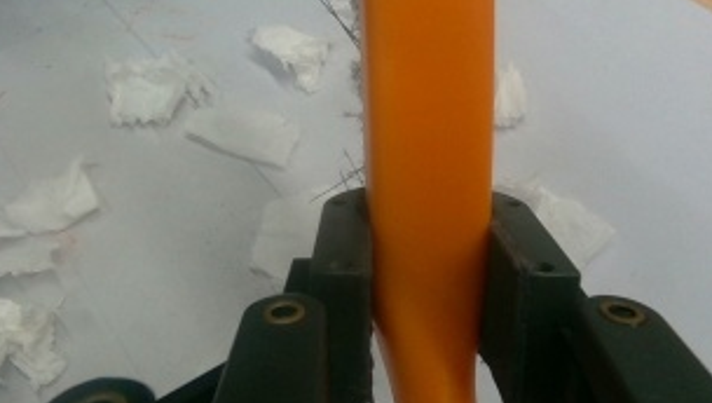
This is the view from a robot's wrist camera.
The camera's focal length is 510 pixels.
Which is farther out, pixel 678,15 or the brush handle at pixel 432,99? pixel 678,15
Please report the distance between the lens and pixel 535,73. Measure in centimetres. approximately 29.0 cm
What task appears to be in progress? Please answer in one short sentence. The robot appears to be sweeping scraps of white paper on a pale surface.
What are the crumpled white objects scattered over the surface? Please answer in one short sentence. They appear to be torn pieces of tissue or paper.
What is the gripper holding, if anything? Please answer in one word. Brush
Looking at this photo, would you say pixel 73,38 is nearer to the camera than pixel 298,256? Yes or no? no
